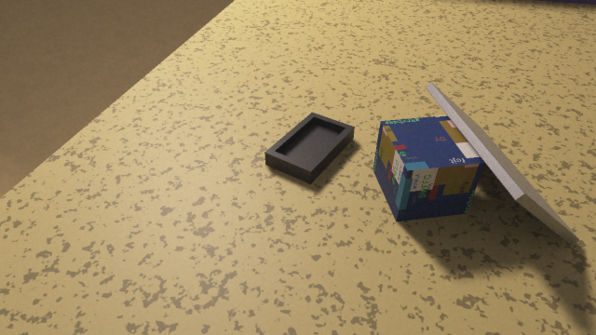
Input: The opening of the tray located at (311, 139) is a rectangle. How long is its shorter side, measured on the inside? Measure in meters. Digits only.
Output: 0.035
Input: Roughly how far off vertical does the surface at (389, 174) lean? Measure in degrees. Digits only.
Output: 0
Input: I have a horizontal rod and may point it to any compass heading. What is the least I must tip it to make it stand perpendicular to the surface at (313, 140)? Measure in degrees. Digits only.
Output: 90
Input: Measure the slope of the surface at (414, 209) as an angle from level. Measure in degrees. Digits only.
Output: 90
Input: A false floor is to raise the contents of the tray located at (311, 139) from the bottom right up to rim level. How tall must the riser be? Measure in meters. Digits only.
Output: 0.008
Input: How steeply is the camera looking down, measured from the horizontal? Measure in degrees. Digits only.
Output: 40
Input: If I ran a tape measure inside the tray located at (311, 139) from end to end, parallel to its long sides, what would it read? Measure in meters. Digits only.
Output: 0.066
